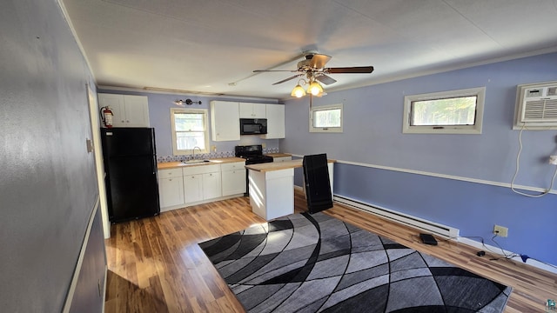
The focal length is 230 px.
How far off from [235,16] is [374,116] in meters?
3.11

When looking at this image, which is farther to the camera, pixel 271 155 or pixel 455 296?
pixel 271 155

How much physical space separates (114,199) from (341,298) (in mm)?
3643

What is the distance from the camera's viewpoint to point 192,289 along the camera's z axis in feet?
7.34

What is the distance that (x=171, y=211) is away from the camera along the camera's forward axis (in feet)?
14.1

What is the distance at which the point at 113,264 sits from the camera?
8.68 feet

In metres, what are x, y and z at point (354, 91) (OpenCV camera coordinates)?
(1.43, -1.22, 4.27)

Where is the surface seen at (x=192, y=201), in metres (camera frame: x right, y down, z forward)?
(-1.72, 0.90, 4.56)

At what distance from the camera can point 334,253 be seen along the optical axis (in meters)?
2.82

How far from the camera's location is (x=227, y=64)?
9.14 ft

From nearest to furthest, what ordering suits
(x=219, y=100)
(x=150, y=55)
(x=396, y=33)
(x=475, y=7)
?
(x=475, y=7), (x=396, y=33), (x=150, y=55), (x=219, y=100)

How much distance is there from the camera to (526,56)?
2.47m

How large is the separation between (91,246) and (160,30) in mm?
1716

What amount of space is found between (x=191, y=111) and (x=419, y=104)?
4.28 meters

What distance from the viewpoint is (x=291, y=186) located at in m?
4.06

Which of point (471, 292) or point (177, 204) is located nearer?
point (471, 292)

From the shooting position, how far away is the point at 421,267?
2.51 meters

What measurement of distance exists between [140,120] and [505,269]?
559cm

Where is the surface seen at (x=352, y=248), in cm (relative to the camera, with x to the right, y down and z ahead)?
(94, 118, 292)

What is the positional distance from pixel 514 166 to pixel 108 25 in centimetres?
427

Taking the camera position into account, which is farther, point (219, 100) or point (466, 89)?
point (219, 100)

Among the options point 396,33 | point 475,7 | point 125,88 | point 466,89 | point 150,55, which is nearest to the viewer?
point 475,7

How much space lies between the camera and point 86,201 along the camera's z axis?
1.66m
